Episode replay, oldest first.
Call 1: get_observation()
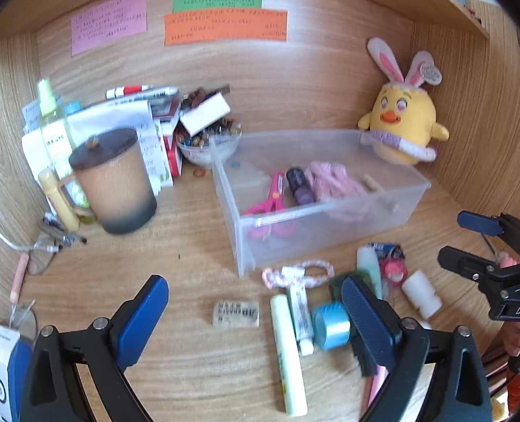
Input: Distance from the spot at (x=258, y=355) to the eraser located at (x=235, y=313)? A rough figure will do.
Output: 4 centimetres
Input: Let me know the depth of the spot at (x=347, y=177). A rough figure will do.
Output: 31 centimetres
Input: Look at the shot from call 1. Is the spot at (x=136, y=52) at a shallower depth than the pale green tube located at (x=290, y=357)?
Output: no
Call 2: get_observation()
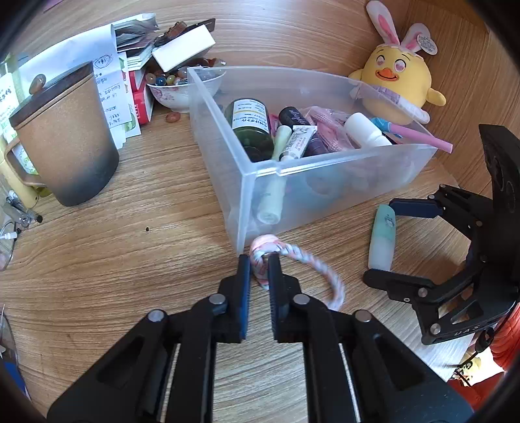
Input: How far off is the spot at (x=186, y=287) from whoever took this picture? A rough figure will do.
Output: 12 centimetres
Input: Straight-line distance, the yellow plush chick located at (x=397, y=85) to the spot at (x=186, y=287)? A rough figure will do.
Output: 41 centimetres
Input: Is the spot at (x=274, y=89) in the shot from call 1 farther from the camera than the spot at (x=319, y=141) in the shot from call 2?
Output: yes
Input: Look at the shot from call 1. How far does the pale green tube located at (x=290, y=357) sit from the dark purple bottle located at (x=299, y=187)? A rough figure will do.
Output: 20 centimetres
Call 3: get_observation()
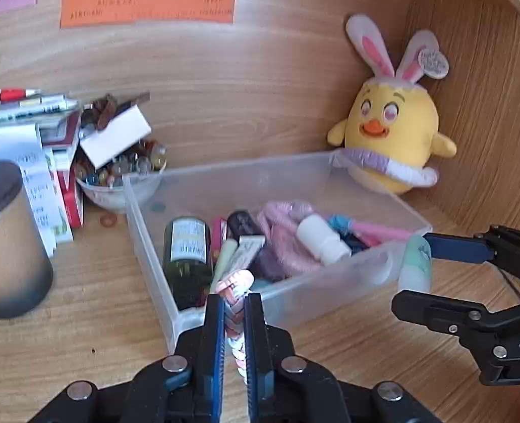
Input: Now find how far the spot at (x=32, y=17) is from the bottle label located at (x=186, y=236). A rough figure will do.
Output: 30 centimetres
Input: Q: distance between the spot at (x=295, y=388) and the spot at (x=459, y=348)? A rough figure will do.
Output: 28 centimetres
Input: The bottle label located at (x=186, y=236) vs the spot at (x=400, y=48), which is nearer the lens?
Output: the bottle label located at (x=186, y=236)
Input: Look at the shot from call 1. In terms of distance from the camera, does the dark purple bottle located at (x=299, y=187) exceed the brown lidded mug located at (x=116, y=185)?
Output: yes
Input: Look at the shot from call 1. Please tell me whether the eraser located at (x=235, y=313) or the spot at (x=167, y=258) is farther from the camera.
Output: the spot at (x=167, y=258)
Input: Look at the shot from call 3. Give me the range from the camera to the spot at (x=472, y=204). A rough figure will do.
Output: 40 centimetres
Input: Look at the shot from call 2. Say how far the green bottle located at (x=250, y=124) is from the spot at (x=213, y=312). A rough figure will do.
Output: 12 centimetres
